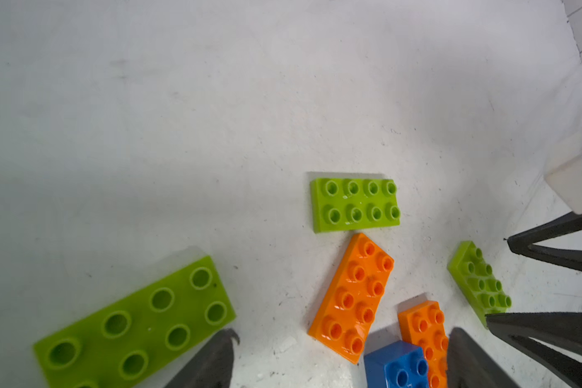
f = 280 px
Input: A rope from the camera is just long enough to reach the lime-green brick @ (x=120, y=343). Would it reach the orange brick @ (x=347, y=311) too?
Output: No.
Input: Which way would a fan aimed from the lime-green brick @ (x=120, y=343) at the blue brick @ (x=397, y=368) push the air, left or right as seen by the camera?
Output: Right.
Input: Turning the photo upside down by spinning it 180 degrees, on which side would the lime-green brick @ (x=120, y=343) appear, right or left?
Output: Right.
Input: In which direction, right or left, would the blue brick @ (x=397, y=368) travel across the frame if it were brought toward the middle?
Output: Left.
